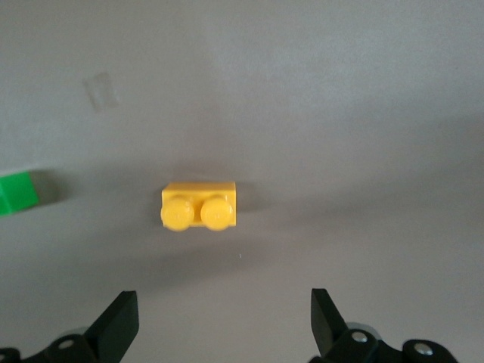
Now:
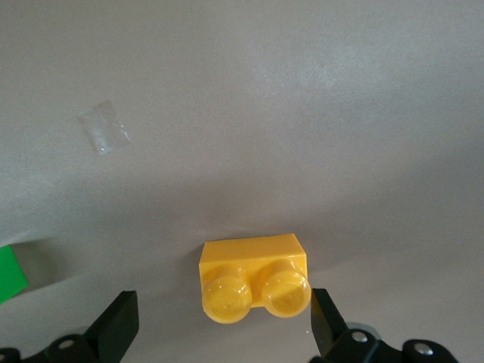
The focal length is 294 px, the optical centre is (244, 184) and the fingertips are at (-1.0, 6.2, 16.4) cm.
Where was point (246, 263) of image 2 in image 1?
[194, 195]
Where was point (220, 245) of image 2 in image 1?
[180, 183]
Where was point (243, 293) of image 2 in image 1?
[188, 210]
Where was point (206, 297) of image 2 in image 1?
[163, 209]
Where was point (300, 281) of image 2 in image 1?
[228, 208]
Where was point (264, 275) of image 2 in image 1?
[205, 203]
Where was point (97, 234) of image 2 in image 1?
[92, 168]
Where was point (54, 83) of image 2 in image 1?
[67, 55]
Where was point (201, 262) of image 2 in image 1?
[164, 191]
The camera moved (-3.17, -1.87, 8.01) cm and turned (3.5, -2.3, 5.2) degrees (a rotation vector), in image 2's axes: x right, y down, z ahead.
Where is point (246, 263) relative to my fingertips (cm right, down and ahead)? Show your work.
In image 1: (194, 195)
Lens distortion: small
With the camera's turn undone = (194, 195) rotated by (-3.5, 2.3, -5.2) degrees = (208, 217)
Parallax in y = 217 - 263 = -46 px
Pixels from centre = 217 - 184 = 33 px
Depth = (focal length * move down - pixels from centre * move ahead) / parallax = (294 * (-1.87) - 33 * 8.01) / (-46) = (-549.78 - 264.33) / (-46) = -814.11 / (-46) = 17.7 cm
Right of the camera = (x - centre x) * depth / focal length = (246 - 244) * 17.7 / 294 = 0.1 cm
Down from the camera = (y - centre y) * depth / focal length = (263 - 184) * 17.7 / 294 = 4.8 cm
From the fingertips = (right, down, depth) - fingertips = (0.1, 4.8, 17.7) - (-1.0, 6.2, 16.4) = (1.1, -1.4, 1.3) cm
Is that point where the fingertips would close? maybe
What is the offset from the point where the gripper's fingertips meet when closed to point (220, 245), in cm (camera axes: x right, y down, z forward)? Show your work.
In image 1: (180, 183)
Lens distortion: small
With the camera's turn undone = (180, 183) rotated by (-3.5, 2.3, -5.2) degrees = (193, 206)
Parallax in y = 206 - 245 = -39 px
Pixels from centre = 206 - 184 = 22 px
Depth = (focal length * move down - pixels from centre * move ahead) / parallax = (294 * (-1.87) - 22 * 8.01) / (-39) = (-549.78 - 176.22) / (-39) = -726 / (-39) = 18.6 cm
Right of the camera = (x - centre x) * depth / focal length = (220 - 244) * 18.6 / 294 = -1.5 cm
Down from the camera = (y - centre y) * depth / focal length = (245 - 184) * 18.6 / 294 = 3.9 cm
From the fingertips = (right, down, depth) - fingertips = (-1.5, 3.9, 18.6) - (-1.0, 6.2, 16.4) = (-0.5, -2.3, 2.2) cm
Is that point where the fingertips would close? no
